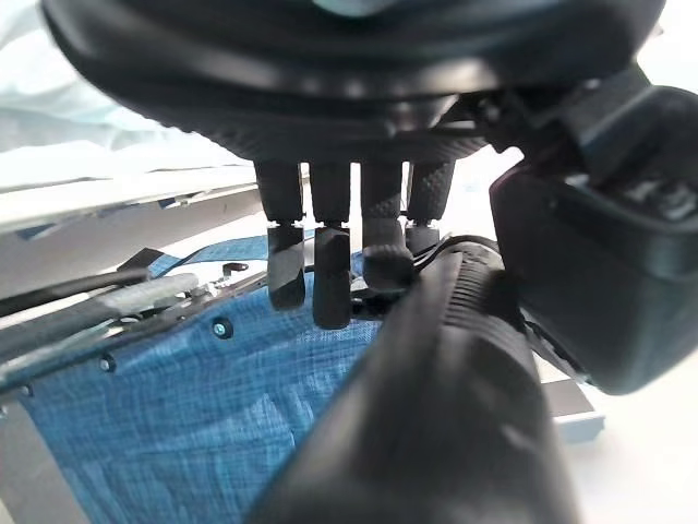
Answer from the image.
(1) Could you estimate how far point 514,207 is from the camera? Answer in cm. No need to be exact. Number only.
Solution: 7
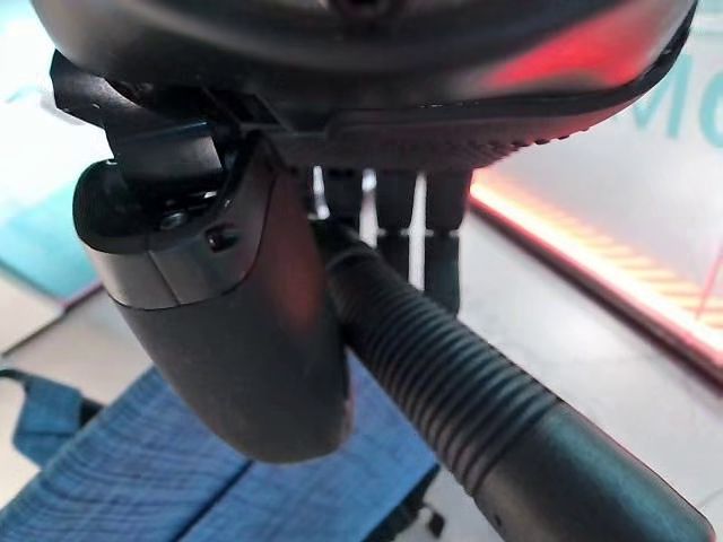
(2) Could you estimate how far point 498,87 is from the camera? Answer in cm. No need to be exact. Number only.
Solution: 6
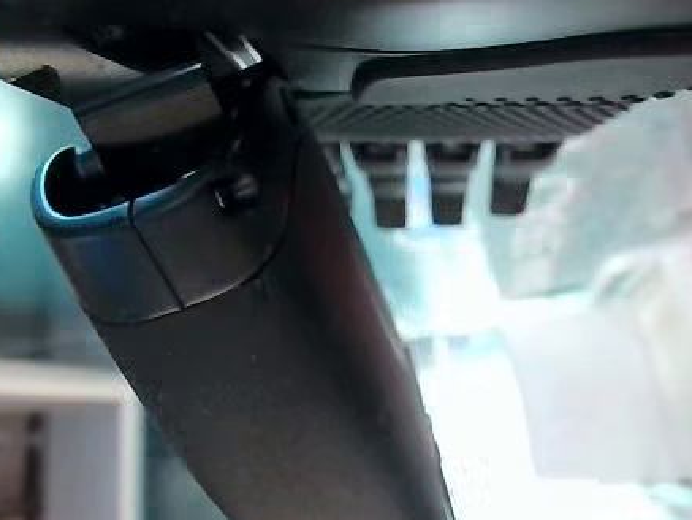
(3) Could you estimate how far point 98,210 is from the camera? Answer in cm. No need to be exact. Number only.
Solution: 7
